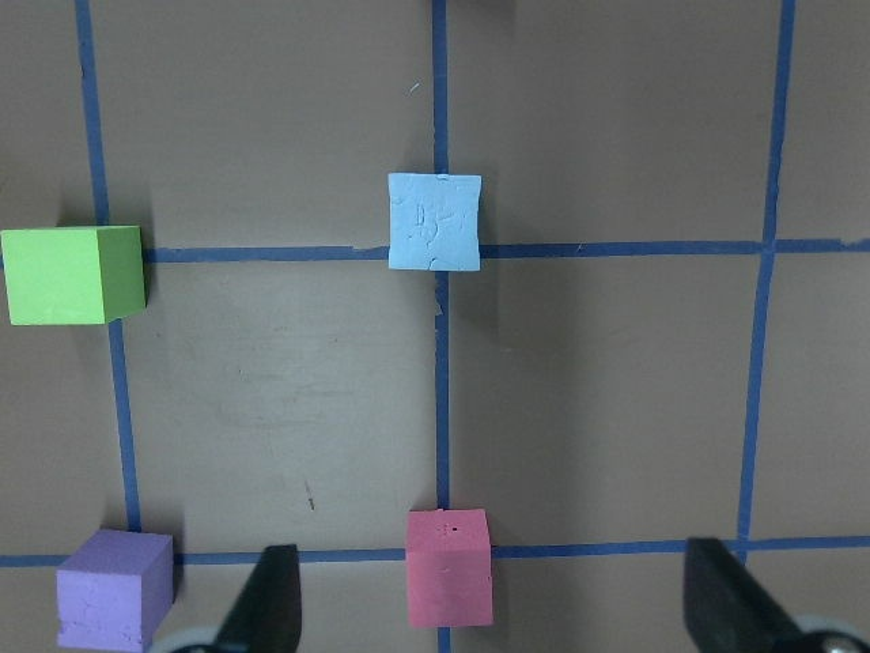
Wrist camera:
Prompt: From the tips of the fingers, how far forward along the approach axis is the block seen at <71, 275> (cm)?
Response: Roughly 23.7 centimeters

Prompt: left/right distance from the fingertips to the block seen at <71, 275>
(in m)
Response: Left: 0.242 meters

